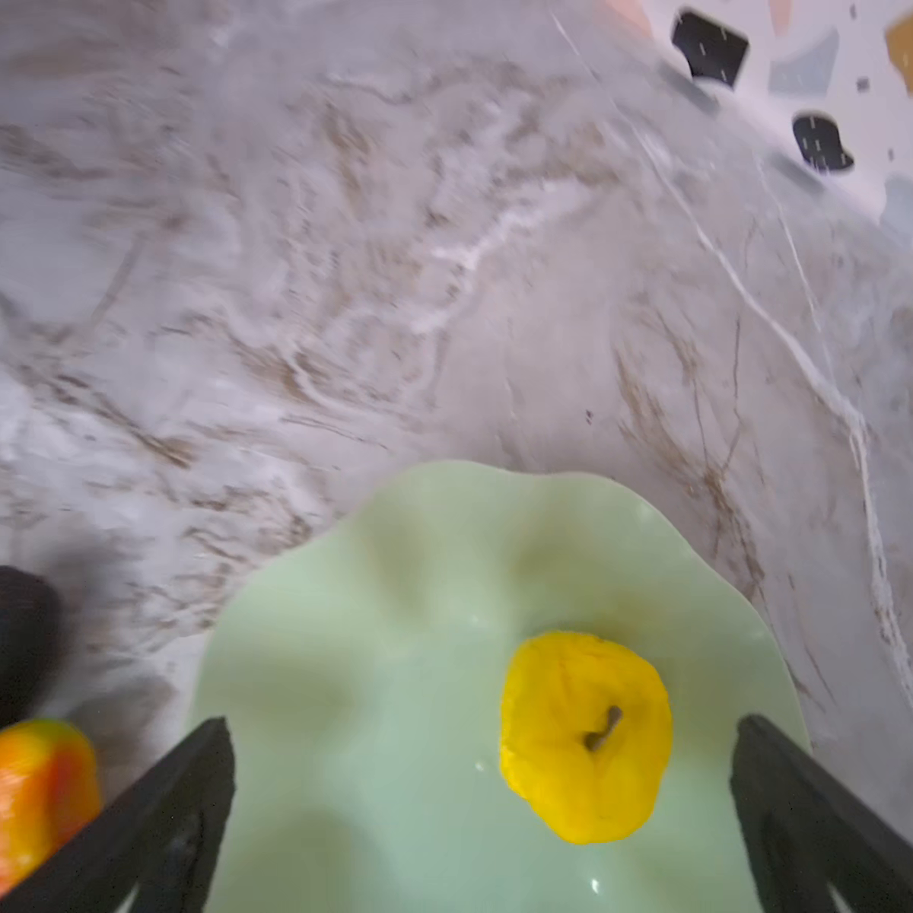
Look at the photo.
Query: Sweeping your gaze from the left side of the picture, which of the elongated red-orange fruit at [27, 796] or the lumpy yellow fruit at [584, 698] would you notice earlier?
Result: The elongated red-orange fruit.
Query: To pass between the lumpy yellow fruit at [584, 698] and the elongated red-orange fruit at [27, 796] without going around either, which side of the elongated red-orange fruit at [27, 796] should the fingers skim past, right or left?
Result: Right.
